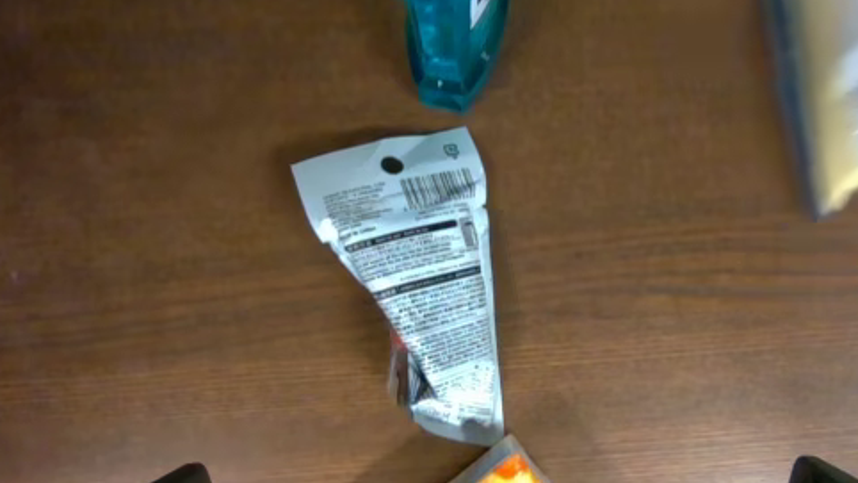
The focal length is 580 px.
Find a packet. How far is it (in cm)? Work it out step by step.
Pixel: (394, 191)
Opposite edges: (379, 141), (471, 441)
Span in the image = √((471 - 379)² + (441 - 141)²) = 314 px
Real span ≈ 13.6 cm
Depth = focal length · real span / span in the image = 580 · 13.6 / 314 = 25.1 cm
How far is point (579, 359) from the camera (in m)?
0.268
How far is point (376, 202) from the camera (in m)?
0.236
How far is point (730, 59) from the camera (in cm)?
27.3
